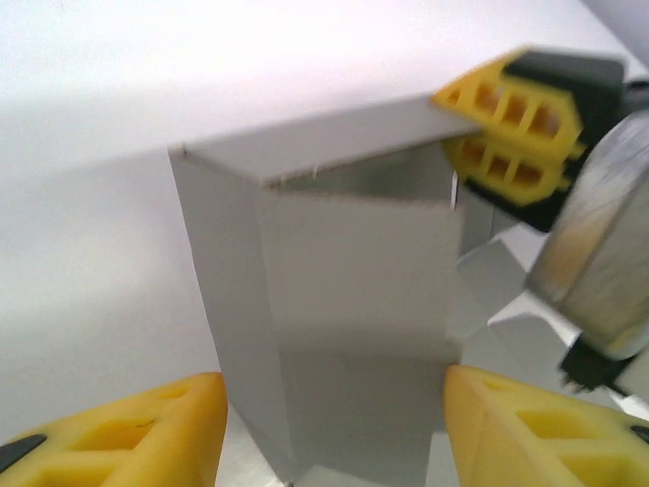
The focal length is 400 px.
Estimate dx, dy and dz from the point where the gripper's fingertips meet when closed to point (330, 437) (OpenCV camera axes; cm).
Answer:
(0.1, 2.2, 2.3)

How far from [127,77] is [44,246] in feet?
0.354

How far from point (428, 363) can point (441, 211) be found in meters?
0.040

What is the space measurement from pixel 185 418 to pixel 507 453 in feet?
0.180

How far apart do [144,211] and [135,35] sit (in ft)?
0.401

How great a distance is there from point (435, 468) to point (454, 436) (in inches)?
4.29

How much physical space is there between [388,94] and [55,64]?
214 mm

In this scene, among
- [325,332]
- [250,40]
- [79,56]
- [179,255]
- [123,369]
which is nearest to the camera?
[325,332]

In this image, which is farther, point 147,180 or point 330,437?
point 147,180

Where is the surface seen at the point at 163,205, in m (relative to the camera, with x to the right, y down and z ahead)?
(-0.075, -0.018, 0.189)

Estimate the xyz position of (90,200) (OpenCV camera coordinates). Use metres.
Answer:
(-0.103, -0.019, 0.177)

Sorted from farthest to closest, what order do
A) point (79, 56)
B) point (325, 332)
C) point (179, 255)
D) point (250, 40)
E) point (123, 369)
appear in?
1. point (250, 40)
2. point (79, 56)
3. point (179, 255)
4. point (123, 369)
5. point (325, 332)

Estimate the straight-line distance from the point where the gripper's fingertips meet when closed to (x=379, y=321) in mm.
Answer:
20

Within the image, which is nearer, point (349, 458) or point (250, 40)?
point (349, 458)

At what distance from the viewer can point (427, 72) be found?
0.339 meters

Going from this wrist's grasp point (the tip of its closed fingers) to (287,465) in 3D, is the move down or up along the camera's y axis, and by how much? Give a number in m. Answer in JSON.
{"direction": "down", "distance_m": 0.052}

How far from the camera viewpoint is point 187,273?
178 mm

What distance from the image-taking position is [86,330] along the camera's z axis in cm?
15.3

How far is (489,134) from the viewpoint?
0.473ft

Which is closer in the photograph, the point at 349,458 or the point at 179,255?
the point at 349,458

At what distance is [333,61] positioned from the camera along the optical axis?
29.5 cm

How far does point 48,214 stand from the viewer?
167 millimetres

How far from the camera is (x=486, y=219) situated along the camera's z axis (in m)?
0.251

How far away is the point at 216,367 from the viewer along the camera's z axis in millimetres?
164

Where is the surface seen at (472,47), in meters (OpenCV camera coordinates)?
(0.151, -0.197, 0.395)

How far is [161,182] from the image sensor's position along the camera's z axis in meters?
0.195

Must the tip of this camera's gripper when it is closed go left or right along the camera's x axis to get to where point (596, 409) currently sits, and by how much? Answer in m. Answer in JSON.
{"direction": "right", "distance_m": 0.046}
